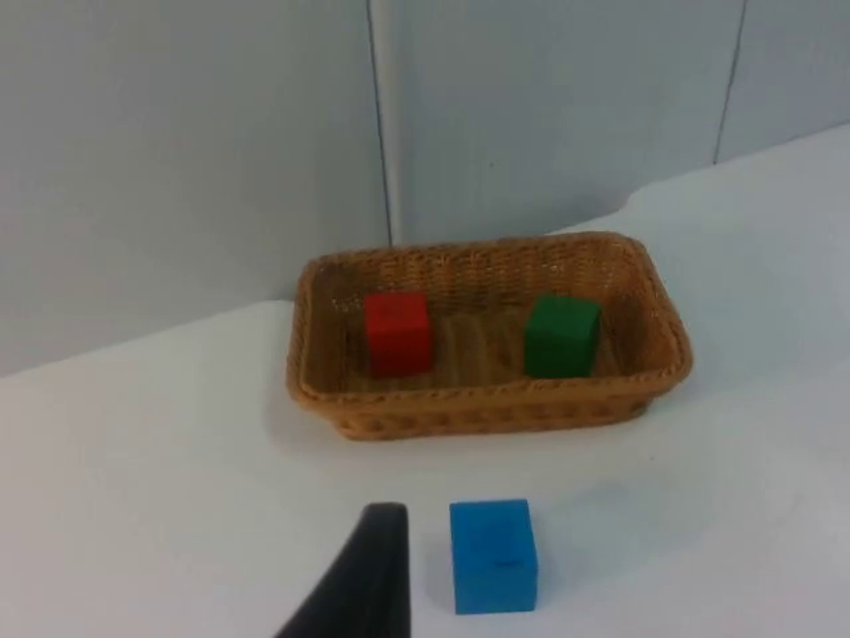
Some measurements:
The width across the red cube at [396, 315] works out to 49 millimetres.
